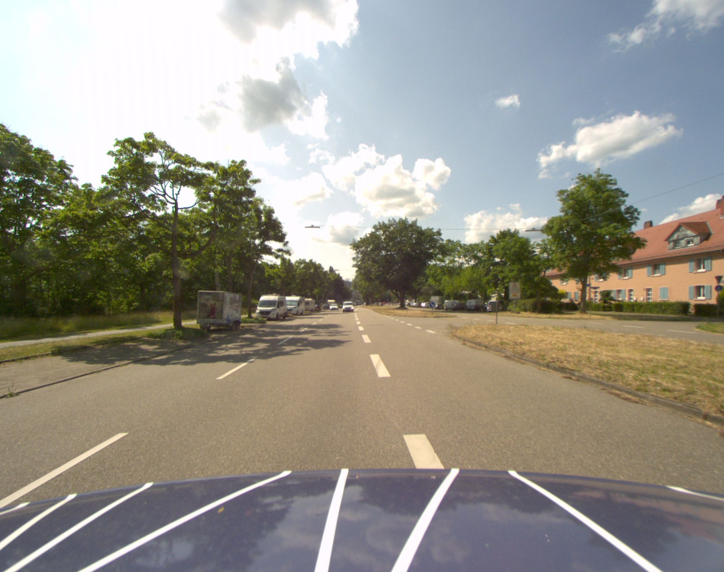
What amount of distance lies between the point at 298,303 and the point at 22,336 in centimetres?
3096

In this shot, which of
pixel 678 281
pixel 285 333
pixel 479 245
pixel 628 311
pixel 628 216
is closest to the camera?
pixel 285 333

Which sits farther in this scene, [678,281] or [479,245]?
[479,245]

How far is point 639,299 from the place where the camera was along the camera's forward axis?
1665 inches

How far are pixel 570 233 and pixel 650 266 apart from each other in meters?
16.5

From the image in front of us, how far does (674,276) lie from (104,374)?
50379 millimetres

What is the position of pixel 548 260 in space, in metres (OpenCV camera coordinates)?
(20.11, -2.64, 36.91)

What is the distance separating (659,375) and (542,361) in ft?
6.78

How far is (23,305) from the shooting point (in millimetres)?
23035

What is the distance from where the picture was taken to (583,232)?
3036 cm

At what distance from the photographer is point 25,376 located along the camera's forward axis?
7581mm

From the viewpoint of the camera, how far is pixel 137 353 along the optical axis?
11310 millimetres

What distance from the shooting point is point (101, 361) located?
9697mm

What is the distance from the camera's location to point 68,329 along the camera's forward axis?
16950mm

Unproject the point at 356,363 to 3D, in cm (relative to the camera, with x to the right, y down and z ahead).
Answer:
(-20, 230, 960)

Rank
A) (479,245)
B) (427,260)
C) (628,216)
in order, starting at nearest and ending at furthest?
1. (628,216)
2. (427,260)
3. (479,245)

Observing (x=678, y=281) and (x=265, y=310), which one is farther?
(x=678, y=281)

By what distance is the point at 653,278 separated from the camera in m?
40.2

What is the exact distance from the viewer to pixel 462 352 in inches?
434

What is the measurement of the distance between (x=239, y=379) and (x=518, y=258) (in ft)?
124

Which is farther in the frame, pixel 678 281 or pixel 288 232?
pixel 678 281

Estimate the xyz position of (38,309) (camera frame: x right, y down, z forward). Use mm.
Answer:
(-24397, 1736, 23172)

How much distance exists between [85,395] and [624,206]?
139ft
